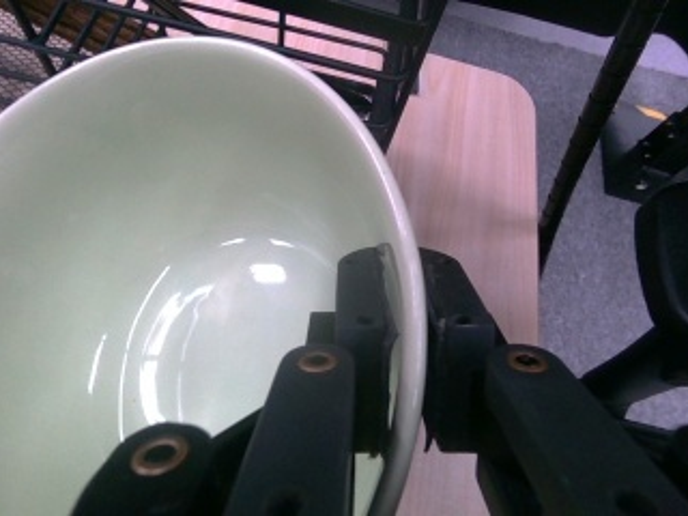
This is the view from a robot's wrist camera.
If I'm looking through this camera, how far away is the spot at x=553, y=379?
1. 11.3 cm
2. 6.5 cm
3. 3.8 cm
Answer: 2
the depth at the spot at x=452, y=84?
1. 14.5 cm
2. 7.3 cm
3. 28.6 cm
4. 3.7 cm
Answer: 3
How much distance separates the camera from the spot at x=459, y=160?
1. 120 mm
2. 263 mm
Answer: 2
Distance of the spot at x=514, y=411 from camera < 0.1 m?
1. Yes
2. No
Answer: 1
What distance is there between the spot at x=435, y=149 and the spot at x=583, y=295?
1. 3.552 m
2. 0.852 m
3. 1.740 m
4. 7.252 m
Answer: 2
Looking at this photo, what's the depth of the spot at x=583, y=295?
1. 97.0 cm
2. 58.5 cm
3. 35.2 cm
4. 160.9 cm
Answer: 1
